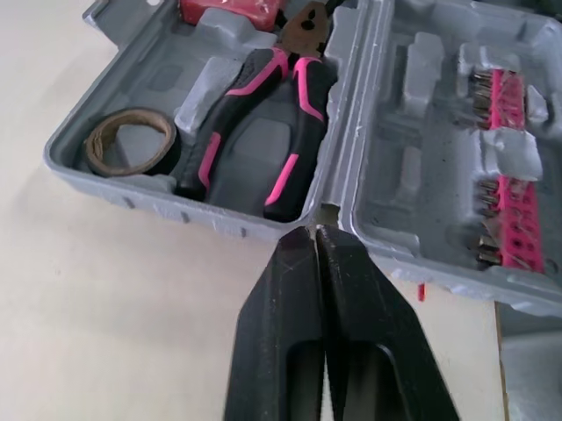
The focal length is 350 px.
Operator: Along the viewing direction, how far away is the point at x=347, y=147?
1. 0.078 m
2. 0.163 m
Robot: 2
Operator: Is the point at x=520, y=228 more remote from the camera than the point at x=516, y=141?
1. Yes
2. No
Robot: 2
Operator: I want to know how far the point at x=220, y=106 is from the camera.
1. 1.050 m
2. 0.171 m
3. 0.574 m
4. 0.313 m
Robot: 2
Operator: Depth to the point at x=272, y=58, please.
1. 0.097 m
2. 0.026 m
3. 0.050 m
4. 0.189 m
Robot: 4
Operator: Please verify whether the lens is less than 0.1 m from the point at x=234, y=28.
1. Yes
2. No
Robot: 2
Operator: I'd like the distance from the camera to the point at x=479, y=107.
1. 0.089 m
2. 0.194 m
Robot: 2
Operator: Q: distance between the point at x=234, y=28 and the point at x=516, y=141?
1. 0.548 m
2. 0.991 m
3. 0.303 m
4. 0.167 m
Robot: 4
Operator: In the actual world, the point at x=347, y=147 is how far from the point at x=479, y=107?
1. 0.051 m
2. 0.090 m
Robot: 2
